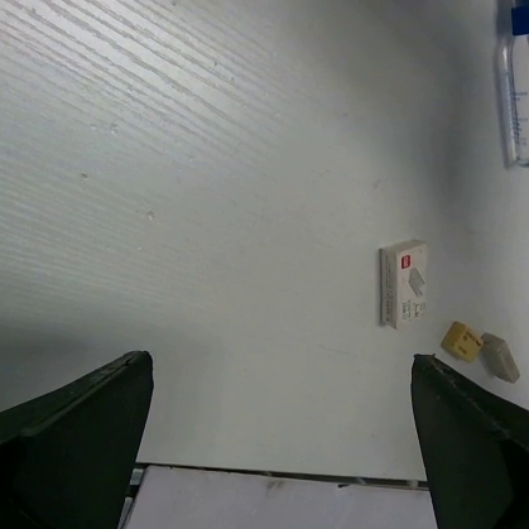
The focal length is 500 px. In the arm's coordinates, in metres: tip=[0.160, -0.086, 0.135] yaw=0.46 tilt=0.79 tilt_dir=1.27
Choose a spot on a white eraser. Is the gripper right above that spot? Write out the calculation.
White eraser: at (403, 261)
Where the gripper would land: (144, 270)
Error right in the image: about 0.162 m
Error up in the image: about -0.015 m
Image right, in the arm's axes = (cos(yaw), sin(yaw)) = (cos(0.46), sin(0.46)) = (0.896, 0.444)
Image up, in the arm's axes = (-sin(yaw), cos(yaw)) = (-0.444, 0.896)
Move = error right * image right + error up * image up = 0.162 * (0.896, 0.444) + (-0.015) * (-0.444, 0.896) = (0.152, 0.058) m
Target = tip + move = (0.160, -0.086) + (0.152, 0.058) = (0.312, -0.028) m
Distance to move = sqrt(0.152^2 + 0.058^2) = 0.163 m
Lined up (within 0.02 m)? 0.163 >= 0.02, so no
